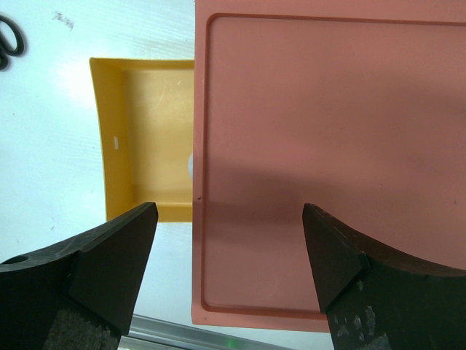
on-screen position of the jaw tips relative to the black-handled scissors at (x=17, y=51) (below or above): below
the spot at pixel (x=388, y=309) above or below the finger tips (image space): below
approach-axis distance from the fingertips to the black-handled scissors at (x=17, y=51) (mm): 253
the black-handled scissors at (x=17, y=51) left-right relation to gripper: left
